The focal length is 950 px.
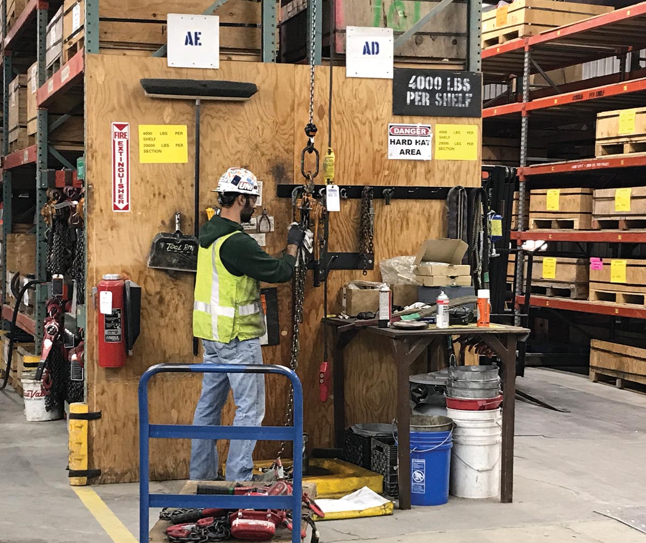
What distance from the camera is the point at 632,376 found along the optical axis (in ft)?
35.4

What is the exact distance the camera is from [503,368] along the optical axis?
6.08m

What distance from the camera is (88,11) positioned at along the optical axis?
21.1 feet

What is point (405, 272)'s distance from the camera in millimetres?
6867

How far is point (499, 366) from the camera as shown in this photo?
287 inches

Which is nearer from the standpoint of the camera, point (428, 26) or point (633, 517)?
point (633, 517)

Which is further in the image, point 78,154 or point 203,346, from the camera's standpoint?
point 78,154

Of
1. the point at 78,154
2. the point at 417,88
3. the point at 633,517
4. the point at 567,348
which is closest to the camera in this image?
the point at 633,517

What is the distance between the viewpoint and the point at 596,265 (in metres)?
11.1

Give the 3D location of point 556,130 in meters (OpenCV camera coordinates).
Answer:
(3.48, -2.10, 14.14)

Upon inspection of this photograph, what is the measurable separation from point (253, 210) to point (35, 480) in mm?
2443

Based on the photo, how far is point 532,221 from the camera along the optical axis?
40.5 ft

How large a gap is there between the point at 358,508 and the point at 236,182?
2119 millimetres

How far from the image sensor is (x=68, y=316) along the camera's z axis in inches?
337

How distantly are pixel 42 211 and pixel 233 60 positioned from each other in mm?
3273

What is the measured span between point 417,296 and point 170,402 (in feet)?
6.14

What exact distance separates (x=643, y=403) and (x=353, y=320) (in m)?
4.91

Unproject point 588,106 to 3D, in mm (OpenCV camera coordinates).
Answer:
(3471, -2160, 12414)

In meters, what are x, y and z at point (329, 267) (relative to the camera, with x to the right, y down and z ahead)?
(0.05, -0.03, 6.84)

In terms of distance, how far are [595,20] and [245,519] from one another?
8.72 metres

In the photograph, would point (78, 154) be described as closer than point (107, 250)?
No

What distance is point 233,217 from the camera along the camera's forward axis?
5855 millimetres

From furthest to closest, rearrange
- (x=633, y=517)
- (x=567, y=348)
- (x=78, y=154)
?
(x=567, y=348), (x=78, y=154), (x=633, y=517)
